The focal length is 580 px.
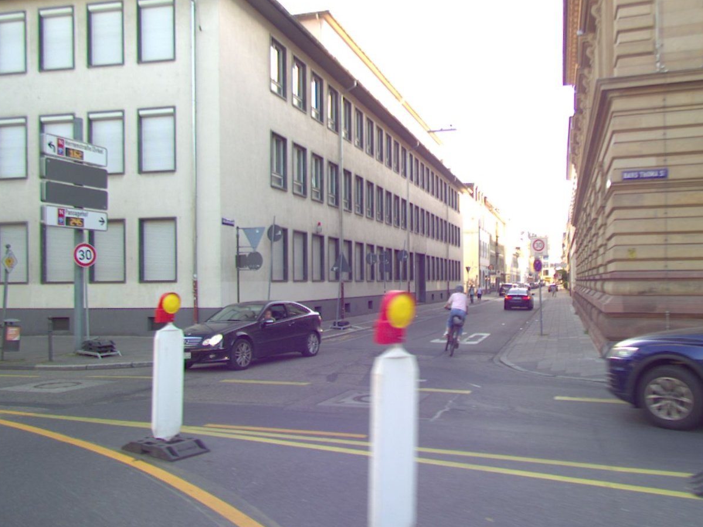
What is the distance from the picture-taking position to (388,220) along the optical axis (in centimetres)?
3698

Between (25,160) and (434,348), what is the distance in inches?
608

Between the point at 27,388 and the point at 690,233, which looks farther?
the point at 690,233

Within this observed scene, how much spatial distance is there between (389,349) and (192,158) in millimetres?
9084

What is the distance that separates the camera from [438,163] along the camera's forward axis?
48533 mm

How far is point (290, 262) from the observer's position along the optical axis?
928 inches

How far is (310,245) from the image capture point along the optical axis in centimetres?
2538

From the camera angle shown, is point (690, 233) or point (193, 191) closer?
point (690, 233)

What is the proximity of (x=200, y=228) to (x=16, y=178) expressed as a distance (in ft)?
22.9

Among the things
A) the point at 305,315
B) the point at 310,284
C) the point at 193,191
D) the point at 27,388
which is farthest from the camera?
the point at 310,284

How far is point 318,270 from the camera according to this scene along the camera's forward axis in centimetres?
2651

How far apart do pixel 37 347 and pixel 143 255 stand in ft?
13.5

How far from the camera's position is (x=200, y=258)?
1905 cm

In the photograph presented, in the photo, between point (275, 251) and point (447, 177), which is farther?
point (447, 177)

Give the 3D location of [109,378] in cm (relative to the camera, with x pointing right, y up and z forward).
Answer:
(-420, -196, 1064)

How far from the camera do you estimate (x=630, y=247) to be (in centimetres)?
1189

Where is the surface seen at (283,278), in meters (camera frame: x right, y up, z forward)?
(-2.61, -0.59, 23.21)

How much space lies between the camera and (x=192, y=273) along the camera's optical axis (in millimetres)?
18979

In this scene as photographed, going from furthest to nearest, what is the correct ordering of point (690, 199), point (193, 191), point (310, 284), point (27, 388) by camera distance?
point (310, 284) > point (193, 191) > point (690, 199) > point (27, 388)

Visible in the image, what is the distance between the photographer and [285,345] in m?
13.7

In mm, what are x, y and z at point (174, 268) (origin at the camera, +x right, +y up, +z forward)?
(-5597, -156, 19274)

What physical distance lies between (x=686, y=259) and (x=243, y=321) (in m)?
9.30

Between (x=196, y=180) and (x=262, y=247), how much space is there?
354 centimetres
